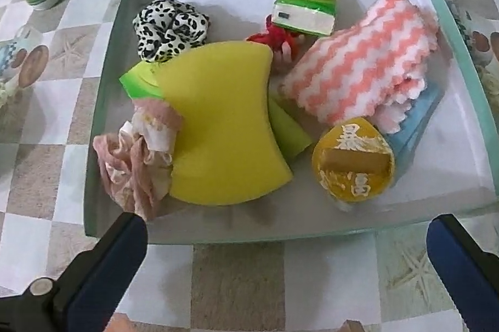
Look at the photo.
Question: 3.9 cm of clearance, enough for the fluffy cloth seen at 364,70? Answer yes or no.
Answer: No.

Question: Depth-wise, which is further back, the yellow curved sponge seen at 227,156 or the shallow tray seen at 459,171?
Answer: The shallow tray is further away.

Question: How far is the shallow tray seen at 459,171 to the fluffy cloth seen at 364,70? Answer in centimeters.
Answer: About 11.0 cm apart.

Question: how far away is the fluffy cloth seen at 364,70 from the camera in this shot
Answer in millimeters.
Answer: That's 213 mm.

